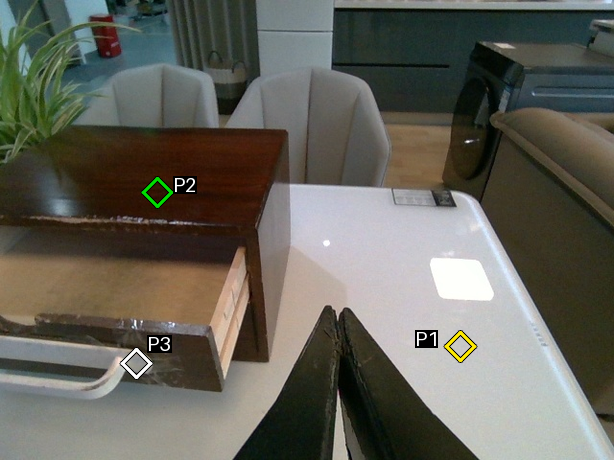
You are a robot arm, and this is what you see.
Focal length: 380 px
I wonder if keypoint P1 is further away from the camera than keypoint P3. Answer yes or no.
Yes.
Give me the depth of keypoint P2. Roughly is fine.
16 inches.
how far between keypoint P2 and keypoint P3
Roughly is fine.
7 inches.
